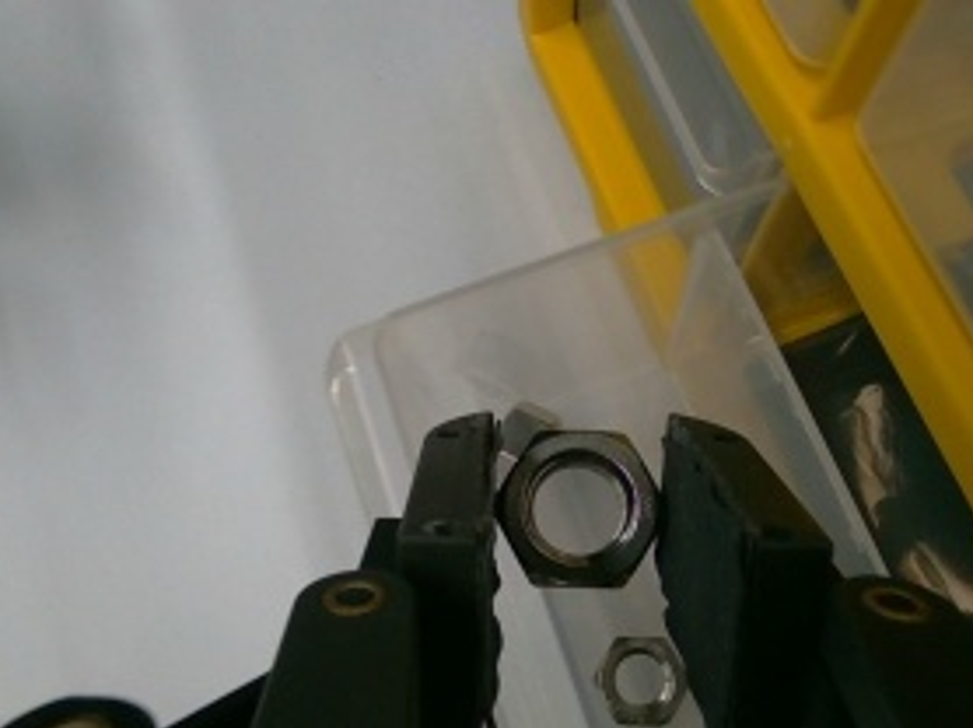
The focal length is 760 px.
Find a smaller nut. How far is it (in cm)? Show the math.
Location: (649, 712)
Edges: (640, 638), (640, 726)
Apparent span = 726 - 638 = 88 px
Real span: about 2.1 cm
Distance from the camera = focal length * real span / apparent span = 760 * 2.1 / 88 = 18.1 cm
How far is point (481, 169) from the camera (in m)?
0.271
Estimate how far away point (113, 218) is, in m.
0.276
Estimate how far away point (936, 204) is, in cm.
12.0
